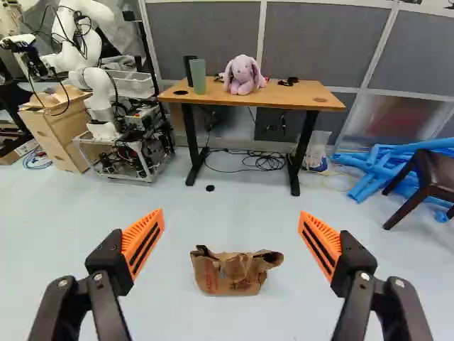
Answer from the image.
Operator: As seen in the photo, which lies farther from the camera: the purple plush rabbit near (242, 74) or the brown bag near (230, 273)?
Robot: It would be the purple plush rabbit.
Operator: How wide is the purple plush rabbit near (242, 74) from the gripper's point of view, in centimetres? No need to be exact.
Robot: I'd put it at 24 centimetres.
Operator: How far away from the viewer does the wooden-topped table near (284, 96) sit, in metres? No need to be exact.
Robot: 1.02 metres, roughly.
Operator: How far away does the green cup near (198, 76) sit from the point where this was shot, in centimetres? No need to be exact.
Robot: I'd say 96 centimetres.
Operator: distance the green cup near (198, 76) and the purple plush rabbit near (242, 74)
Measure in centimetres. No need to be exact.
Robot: Best guess: 25 centimetres.
